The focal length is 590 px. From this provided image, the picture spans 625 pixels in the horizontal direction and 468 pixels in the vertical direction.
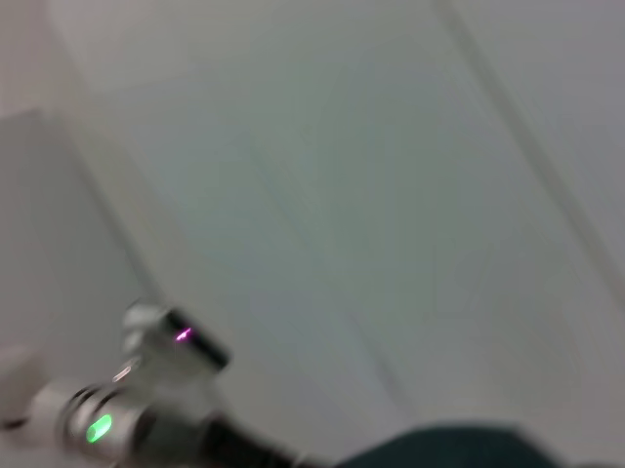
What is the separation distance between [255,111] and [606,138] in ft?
1.305

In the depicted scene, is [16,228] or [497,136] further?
[16,228]

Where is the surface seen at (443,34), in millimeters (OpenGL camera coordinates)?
(93, 151, -446)

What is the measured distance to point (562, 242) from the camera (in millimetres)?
456

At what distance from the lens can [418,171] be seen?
0.530 meters

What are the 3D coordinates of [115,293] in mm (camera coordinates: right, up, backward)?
(-482, -138, -1409)

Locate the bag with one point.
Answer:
(459, 449)

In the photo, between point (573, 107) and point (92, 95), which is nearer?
point (573, 107)

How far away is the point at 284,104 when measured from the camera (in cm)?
63.4

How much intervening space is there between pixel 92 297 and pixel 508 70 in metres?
1.204

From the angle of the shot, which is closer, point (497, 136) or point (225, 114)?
point (497, 136)

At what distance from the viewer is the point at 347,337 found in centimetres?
74.8

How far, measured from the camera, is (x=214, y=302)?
1020 millimetres

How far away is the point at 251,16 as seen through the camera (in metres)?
0.608

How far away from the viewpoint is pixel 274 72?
2.041 ft

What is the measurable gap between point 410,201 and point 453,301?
0.357ft

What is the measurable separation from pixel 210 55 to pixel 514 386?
0.494 metres

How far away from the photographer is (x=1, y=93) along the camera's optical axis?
59.63 inches
